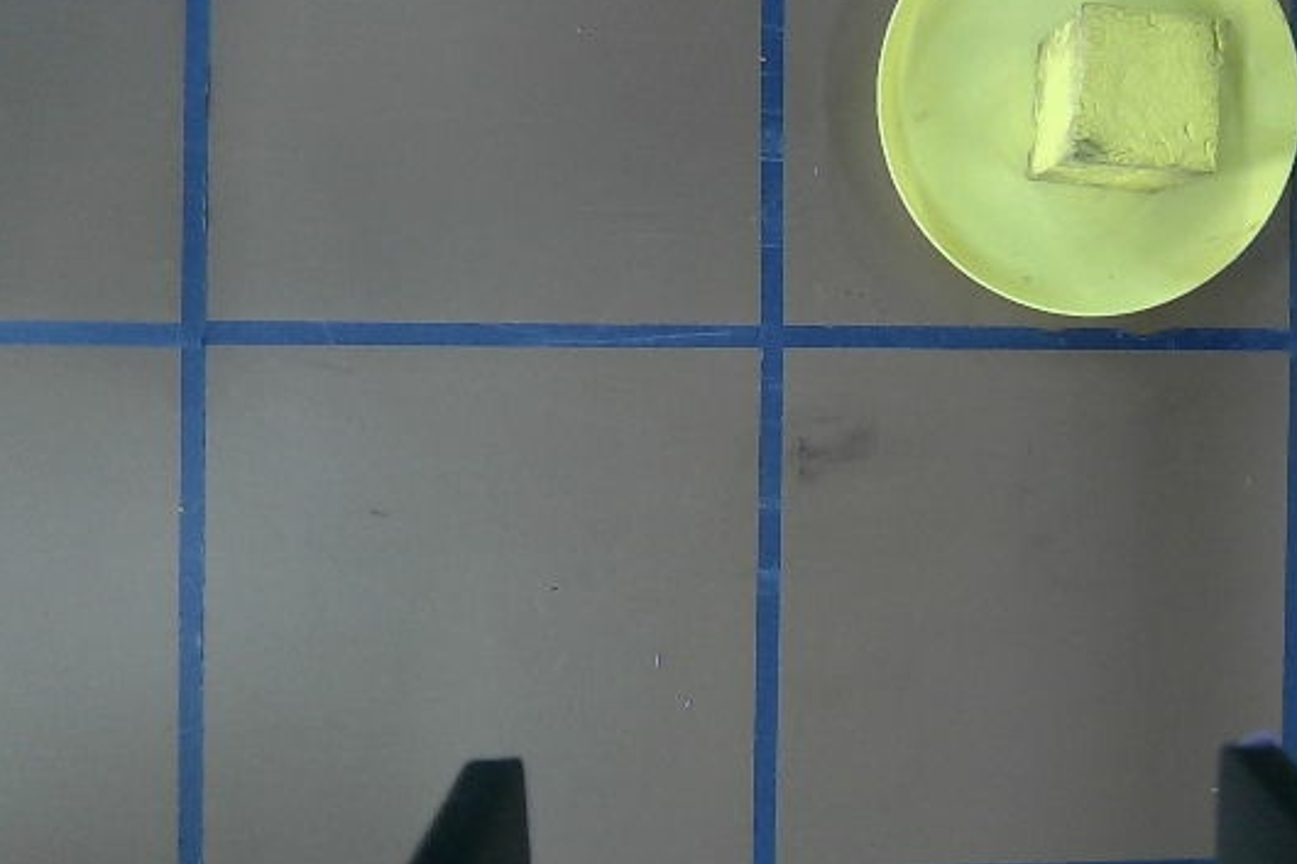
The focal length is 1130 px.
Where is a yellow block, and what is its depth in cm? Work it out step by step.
Position in the image: (1131, 99)
Endpoints: (1037, 90), (1220, 106)
Size in the image = √((1220 − 1037)² + (106 − 90)²) = 184 px
True size ≈ 7.4 cm
Distance = focal length × true size ÷ size in the image = 1130 × 7.4 ÷ 184 = 45.4 cm
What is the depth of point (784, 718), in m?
0.49
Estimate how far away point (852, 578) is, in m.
0.49
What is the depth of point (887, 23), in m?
0.49
